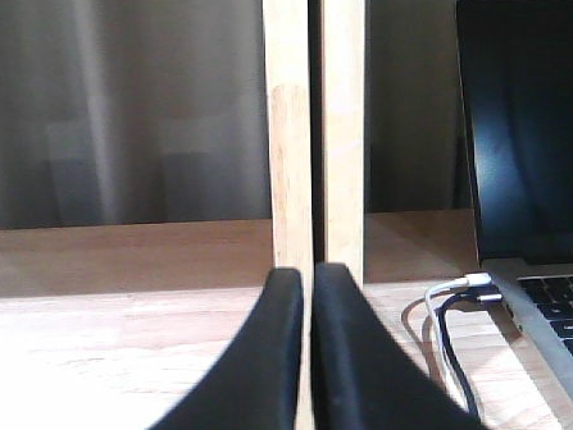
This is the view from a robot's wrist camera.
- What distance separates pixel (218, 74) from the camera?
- 62.9 centimeters from the camera.
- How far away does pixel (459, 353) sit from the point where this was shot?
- Depth: 41.8 centimeters.
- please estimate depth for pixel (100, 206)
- I'd estimate 67.3 centimeters.
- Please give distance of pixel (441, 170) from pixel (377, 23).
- They're about 16.6 centimeters apart.
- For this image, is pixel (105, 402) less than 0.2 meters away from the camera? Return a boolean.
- false
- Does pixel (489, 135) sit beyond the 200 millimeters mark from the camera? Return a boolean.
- true
